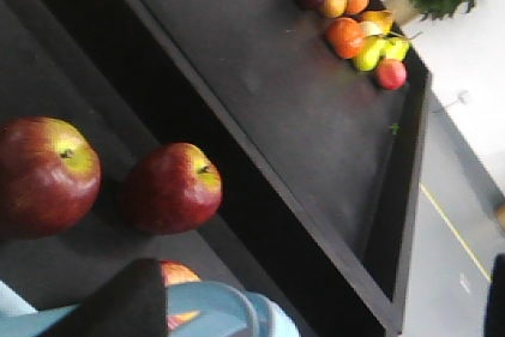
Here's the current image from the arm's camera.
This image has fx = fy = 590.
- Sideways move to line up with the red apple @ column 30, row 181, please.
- For the red apple @ column 30, row 181: 17.8 cm to the left.
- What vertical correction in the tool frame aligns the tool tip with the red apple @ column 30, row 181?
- The up/down offset of the red apple @ column 30, row 181 from the tool axis, in the gripper's frame, is 8.1 cm down.
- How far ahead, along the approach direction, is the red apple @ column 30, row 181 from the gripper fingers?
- About 23.0 cm along the axis.
